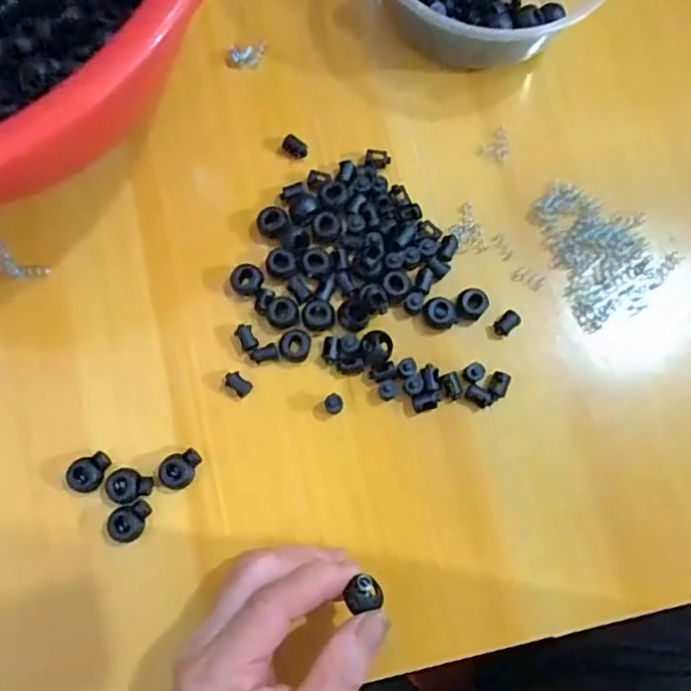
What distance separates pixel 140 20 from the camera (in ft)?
0.806

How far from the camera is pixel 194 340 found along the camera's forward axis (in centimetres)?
33.1

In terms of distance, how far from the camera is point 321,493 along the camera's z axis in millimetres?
313

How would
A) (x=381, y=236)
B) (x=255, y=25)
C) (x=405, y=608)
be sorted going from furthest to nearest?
(x=255, y=25), (x=381, y=236), (x=405, y=608)

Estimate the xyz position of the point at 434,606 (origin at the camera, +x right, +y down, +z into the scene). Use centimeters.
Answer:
(4.5, 13.1, 30.1)

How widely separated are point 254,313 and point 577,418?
185mm

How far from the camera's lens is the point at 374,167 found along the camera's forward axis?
0.346m

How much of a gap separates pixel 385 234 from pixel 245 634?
0.208 meters

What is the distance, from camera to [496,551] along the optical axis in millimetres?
308

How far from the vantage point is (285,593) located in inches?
9.77

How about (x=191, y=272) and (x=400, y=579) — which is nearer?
(x=400, y=579)

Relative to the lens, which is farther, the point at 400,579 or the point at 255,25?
the point at 255,25

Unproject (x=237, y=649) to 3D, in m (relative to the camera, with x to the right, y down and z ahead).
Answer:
(-0.043, 0.120, 0.237)

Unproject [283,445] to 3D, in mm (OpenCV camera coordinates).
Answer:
(-33, 53, 319)

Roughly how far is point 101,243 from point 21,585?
18.4 centimetres

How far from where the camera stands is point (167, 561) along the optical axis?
308mm

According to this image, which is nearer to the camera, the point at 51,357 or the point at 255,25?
the point at 51,357

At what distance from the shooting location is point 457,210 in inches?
13.56

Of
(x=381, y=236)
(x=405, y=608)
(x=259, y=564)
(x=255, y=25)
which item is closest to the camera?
(x=259, y=564)

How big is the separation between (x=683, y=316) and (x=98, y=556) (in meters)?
0.337

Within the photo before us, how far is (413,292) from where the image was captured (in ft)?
1.062

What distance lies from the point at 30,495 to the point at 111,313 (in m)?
0.103
